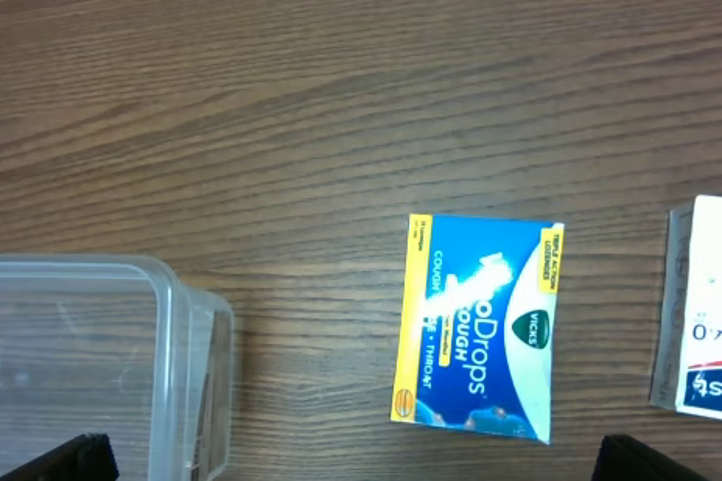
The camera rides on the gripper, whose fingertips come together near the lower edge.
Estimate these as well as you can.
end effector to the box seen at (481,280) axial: 16.9 centimeters
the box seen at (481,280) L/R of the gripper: right
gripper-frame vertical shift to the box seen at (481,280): down 4.0 centimeters
